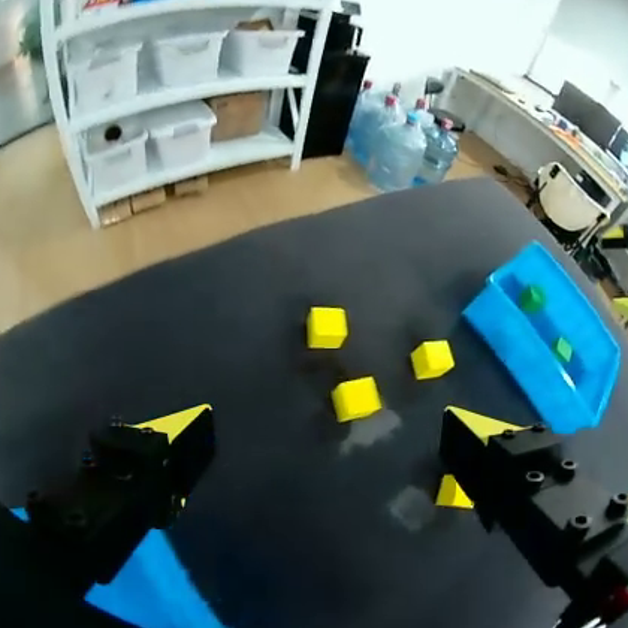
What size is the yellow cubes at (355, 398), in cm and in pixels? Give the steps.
Real size ≈ 4.0 cm
Edge pixels: (334, 404), (379, 393)
Size in the image = √((379 - 334)² + (404 - 393)²) = 46 px
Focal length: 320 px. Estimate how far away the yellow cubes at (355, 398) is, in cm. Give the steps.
Distance from the camera = focal length · real size / size in the image = 320 · 4.0 / 46 = 27.8 cm
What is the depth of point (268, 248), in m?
0.368
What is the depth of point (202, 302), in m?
0.310
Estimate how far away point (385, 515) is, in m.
0.229
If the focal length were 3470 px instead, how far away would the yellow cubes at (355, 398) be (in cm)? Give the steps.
Distance from the camera = focal length · real size / size in the image = 3470 · 4.0 / 46 = 301.7 cm
